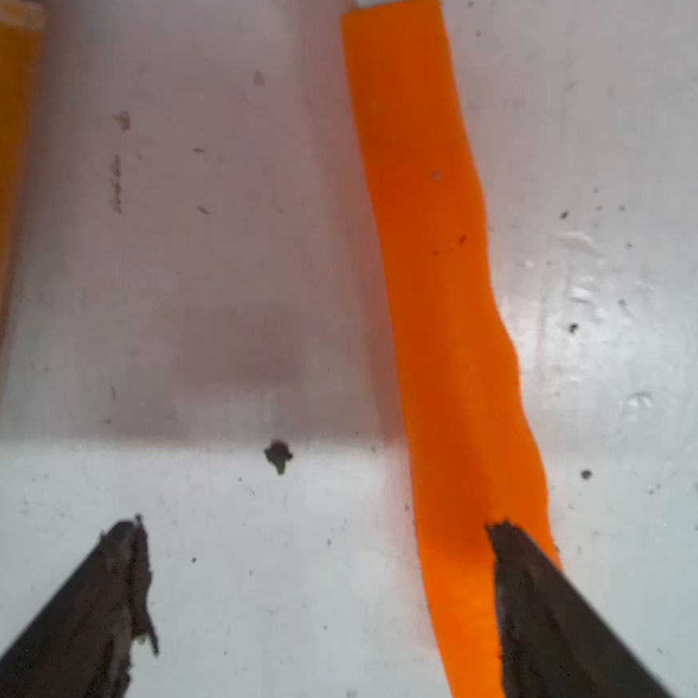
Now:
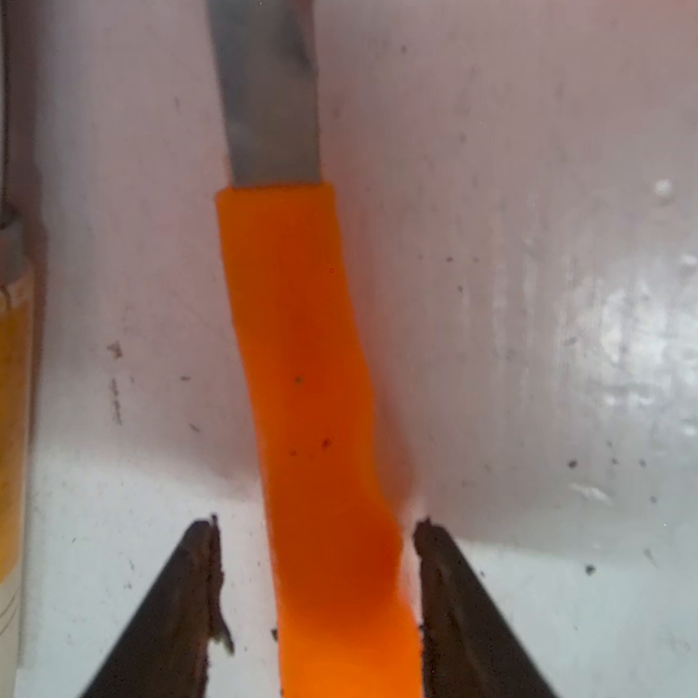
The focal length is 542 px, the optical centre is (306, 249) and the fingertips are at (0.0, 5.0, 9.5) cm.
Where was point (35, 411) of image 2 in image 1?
[24, 196]
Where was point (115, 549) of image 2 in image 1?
[96, 374]
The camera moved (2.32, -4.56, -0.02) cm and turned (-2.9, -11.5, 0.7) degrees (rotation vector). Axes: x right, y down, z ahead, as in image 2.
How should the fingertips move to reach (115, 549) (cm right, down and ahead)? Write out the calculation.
Same point in image 1: (96, 374)
Lens distortion: small
With the camera's turn undone = (96, 374) rotated by (2.9, 11.5, -0.7) degrees = (216, 341)
Shift in y = 341 - 549 = -208 px
Pixels from centre = 341 - 249 = 92 px
Depth = (focal length * move down - pixels from centre * move ahead) / shift = (542 * (-4.56) - 92 * (-0.02)) / (-208) = (-2471.52 - (-1.84)) / (-208) = -2469.68 / (-208) = 11.9 cm
Right of the camera ~ -4.2 cm
Down from the camera ~ 6.2 cm
From the fingertips = (right, down, depth) - fingertips = (-4.2, 6.2, 11.9) - (0.0, 5.0, 9.5) = (-4.2, 1.2, 2.4) cm
Between the fingers? no
